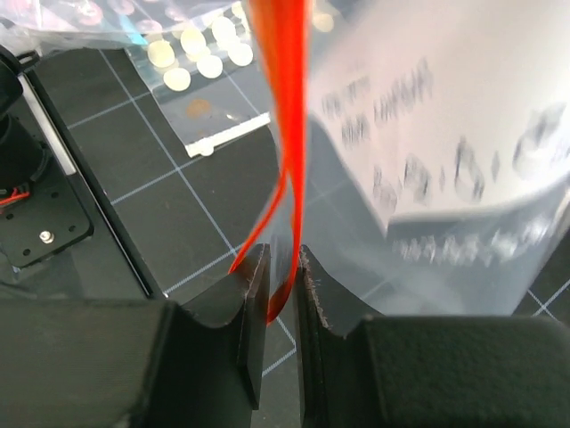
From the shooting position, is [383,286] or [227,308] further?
[383,286]

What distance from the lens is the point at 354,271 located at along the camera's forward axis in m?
0.223

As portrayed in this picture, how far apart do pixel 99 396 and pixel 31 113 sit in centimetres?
42.8

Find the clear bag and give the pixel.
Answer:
(445,134)

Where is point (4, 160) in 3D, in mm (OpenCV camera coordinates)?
(-231, -43, 283)

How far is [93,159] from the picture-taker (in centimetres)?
34.7

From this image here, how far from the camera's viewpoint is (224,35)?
0.419 m

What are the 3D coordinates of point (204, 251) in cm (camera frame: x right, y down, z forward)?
(-7.6, 3.4, 32.2)

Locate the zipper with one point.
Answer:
[287,107]

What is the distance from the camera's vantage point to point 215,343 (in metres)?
0.046

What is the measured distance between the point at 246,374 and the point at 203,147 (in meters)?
0.315

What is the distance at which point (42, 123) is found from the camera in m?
0.354

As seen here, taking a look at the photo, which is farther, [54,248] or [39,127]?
[39,127]

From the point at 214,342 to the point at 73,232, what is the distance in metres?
0.317

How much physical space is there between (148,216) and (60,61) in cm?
22.3

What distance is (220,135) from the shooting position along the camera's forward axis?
14.57 inches

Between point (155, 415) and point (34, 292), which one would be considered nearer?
point (155, 415)

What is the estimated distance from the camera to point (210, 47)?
41.1cm

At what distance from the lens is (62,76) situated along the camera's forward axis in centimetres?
38.2
